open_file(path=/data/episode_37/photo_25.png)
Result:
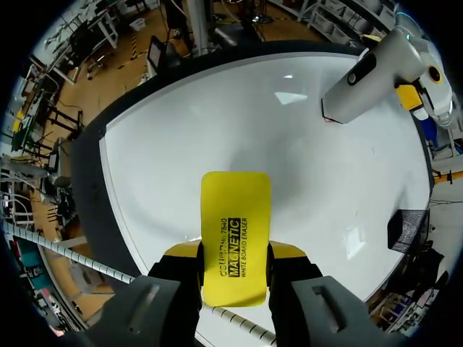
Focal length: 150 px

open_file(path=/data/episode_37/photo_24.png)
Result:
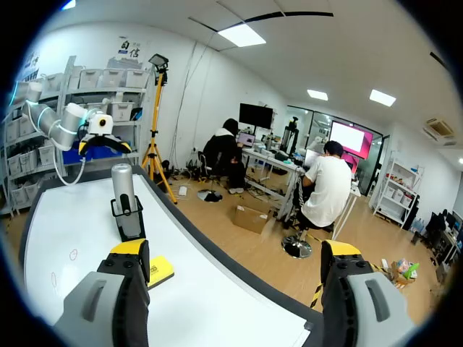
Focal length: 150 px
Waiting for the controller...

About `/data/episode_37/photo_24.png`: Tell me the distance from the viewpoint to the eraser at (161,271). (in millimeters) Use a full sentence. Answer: The picture puts the eraser at (161,271) at a depth of 246 millimeters.
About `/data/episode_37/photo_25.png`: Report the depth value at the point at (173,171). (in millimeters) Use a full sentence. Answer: Along the camera's viewing axis, the point at (173,171) is 186 millimeters out.
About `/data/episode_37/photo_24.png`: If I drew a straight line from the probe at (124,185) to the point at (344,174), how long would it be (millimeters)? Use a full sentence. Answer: Measured point to point, the probe at (124,185) and the point at (344,174) are 1378 millimeters apart.
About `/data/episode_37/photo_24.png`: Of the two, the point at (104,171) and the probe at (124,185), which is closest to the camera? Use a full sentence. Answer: Comparing the point at (104,171) and the probe at (124,185), the smaller distance from the camera belongs to the probe at (124,185).
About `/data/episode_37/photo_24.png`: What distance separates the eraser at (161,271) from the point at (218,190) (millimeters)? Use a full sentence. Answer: The real-world distance between the eraser at (161,271) and the point at (218,190) is approximately 2205 millimeters.
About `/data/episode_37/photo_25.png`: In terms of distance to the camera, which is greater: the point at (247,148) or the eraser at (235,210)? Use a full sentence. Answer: Of the point at (247,148) and the eraser at (235,210), the more remote from the camera is the point at (247,148).
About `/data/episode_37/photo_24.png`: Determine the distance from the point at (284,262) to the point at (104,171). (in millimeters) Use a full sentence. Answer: A straight line from the point at (284,262) to the point at (104,171) would be 1594 millimeters long.
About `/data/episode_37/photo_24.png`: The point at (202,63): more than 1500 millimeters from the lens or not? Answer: yes
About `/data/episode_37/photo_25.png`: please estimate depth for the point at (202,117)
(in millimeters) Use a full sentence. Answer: The estimated depth of the point at (202,117) from the camera is 194 millimeters.
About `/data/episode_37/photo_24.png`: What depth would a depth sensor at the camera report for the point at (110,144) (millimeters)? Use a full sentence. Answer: The camera's distance to the point at (110,144) comes out to 332 millimeters.
